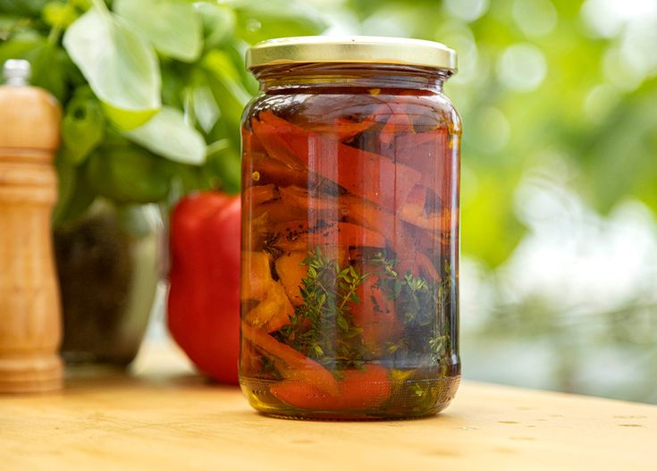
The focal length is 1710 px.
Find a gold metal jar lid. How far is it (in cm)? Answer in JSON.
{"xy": [352, 52], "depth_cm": 63.2}
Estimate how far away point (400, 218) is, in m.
0.64
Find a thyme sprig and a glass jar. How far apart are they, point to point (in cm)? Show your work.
Thyme sprig: at (327, 314), depth: about 63.6 cm
Glass jar: at (349, 230), depth: about 63.6 cm
Offset across the image: about 3.2 cm
Depth offset = 63.6 - 63.6 = 0.0 cm
Total distance = sqrt(offset across the image^2 + depth offset^2) = sqrt(3.2^2 + 0.0^2) = 3.2 cm
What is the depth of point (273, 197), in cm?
65.0
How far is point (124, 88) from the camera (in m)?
0.71
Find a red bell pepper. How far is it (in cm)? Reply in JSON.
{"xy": [206, 281], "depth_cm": 80.9}
